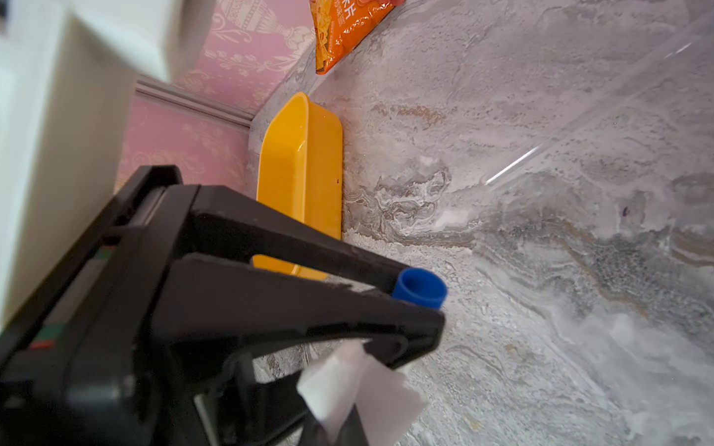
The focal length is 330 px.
What's the distance to the white wipe at (381, 398) from the camera position, in millimetres? Answer in a sentence. -> That's 97 millimetres.
What's the spatial distance between point (674, 336) and the white wipe at (381, 398), in millimetres? Tell me briefly. -> Best guess: 176 millimetres.
Which one is deeper in the image, point (636, 300) or point (52, 303)? Tell me briefly. -> Point (636, 300), by depth.
In the actual world, point (314, 329) is how far from point (299, 338), in millimetres? Tell me briefly. -> roughly 5 millimetres
What distance is point (323, 210) from the camera at, in millimetres? Tell me briefly. -> 410 millimetres or so.
how much further back is point (674, 336) compared to point (128, 261)
Report lengths in millimetres. Tell me briefly. -> 109 millimetres.
